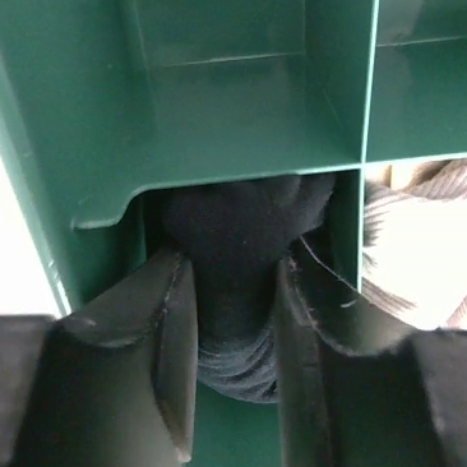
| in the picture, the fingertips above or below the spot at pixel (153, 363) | Above. |
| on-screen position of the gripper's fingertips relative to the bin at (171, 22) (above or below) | Below. |
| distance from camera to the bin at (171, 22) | 15.1 cm. |
